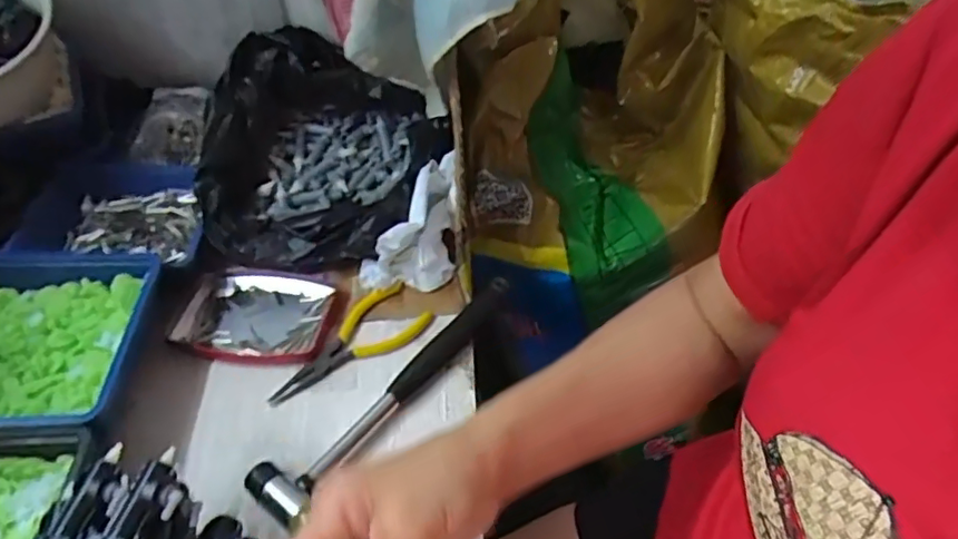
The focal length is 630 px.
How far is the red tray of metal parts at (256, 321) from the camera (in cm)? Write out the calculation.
Edge pixels: (185, 308), (332, 327)
Physical size across the view ≈ 11.6 cm
Size in pixels = sqrt((332 - 185)^2 + (327 - 308)^2) = 148 px
Distance from the camera = focal length * physical size / size in pixels = 630 * 11.6 / 148 = 49.4 cm
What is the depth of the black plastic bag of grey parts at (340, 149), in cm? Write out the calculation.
Edge pixels: (201, 147), (451, 147)
Physical size across the view ≈ 22.1 cm
Size in pixels = 451 - 201 = 250 px
Distance from the camera = focal length * physical size / size in pixels = 630 * 22.1 / 250 = 55.7 cm
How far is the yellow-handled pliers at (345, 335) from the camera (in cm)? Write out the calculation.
Edge pixels: (267, 401), (435, 316)
Physical size across the view ≈ 14.1 cm
Size in pixels = sqrt((435 - 267)^2 + (401 - 316)^2) = 188 px
Distance from the camera = focal length * physical size / size in pixels = 630 * 14.1 / 188 = 47.2 cm
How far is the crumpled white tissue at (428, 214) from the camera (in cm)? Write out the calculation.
Edge pixels: (431, 160), (430, 292)
Physical size across the view ≈ 10.6 cm
Size in pixels = sqrt((431 - 430)^2 + (292 - 160)^2) = 132 px
Distance from the camera = focal length * physical size / size in pixels = 630 * 10.6 / 132 = 50.6 cm
